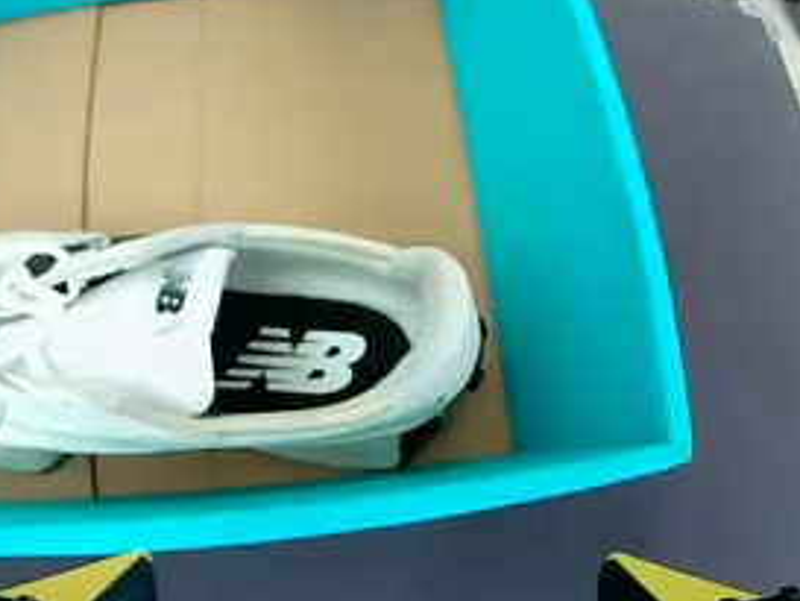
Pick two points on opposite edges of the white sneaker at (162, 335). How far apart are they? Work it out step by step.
Real size ≈ 7.2 cm
Edges: (152, 452), (171, 233)
Apparent size = sqrt((171 - 152)^2 + (452 - 233)^2) = 220 px
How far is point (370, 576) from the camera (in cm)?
28.6
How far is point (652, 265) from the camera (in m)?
0.185
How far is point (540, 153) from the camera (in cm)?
24.9
